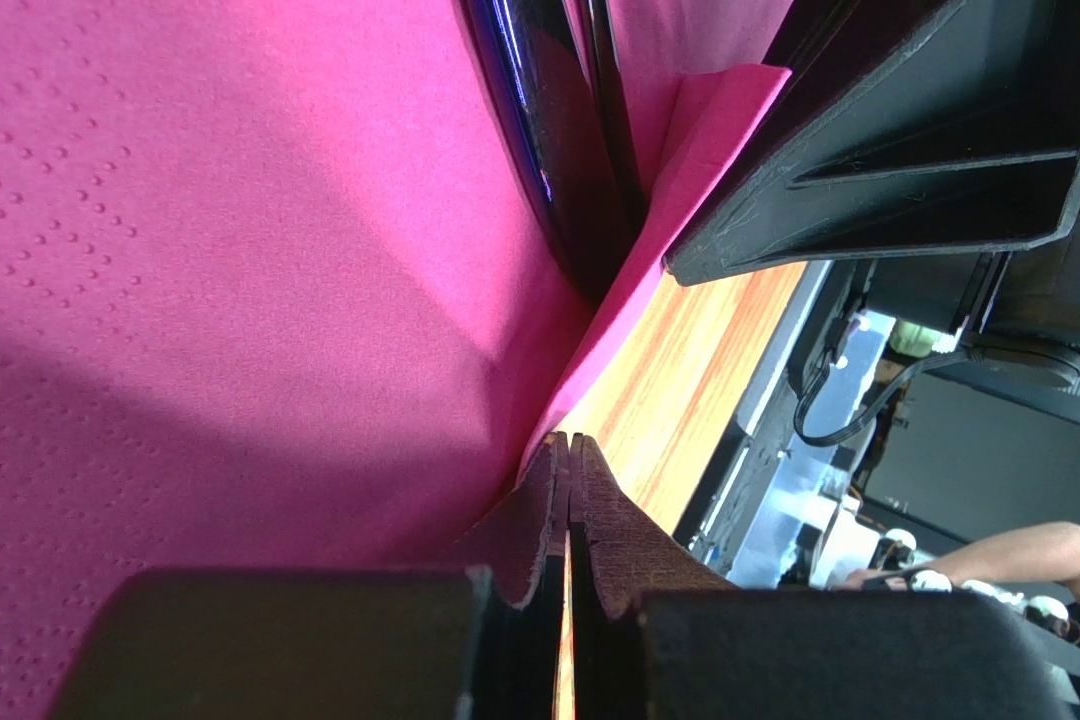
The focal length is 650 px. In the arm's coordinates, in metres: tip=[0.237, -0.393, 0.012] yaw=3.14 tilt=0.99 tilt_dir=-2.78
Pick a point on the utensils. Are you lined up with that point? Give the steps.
Utensils: pixel (546, 136)
Where the gripper would land if lowered vertically: (561, 445)
Offset right in the picture ≈ -0.010 m
Offset up in the picture ≈ 0.072 m
Picture right, in the arm's axes = (cos(yaw), sin(yaw)) = (cos(3.14), sin(3.14)) = (-1.000, 0.002)
Picture up, in the arm's axes = (-sin(yaw), cos(yaw)) = (-0.002, -1.000)
Move = offset right * picture right + offset up * picture up = -0.010 * (-1.000, 0.002) + 0.072 * (-0.002, -1.000) = (0.010, -0.072) m
New position = tip + move = (0.237, -0.393) + (0.010, -0.072) = (0.247, -0.465) m
Distance to move = sqrt(0.010^2 + (-0.072)^2) = 0.073 m
Lined up (within 0.02 m)? 0.073 >= 0.02, so no
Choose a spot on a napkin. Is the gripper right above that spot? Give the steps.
Napkin: pixel (223, 270)
Where the gripper would land if lowered vertically: (561, 445)
Offset right in the picture ≈ -0.064 m
Offset up in the picture ≈ 0.069 m
Picture right, in the arm's axes = (cos(yaw), sin(yaw)) = (cos(3.14), sin(3.14)) = (-1.000, 0.002)
Picture up, in the arm's axes = (-sin(yaw), cos(yaw)) = (-0.002, -1.000)
Move = offset right * picture right + offset up * picture up = -0.064 * (-1.000, 0.002) + 0.069 * (-0.002, -1.000) = (0.064, -0.069) m
New position = tip + move = (0.237, -0.393) + (0.064, -0.069) = (0.301, -0.462) m
Distance to move = sqrt(0.064^2 + (-0.069)^2) = 0.094 m
Lined up (within 0.02 m)? 0.094 >= 0.02, so no
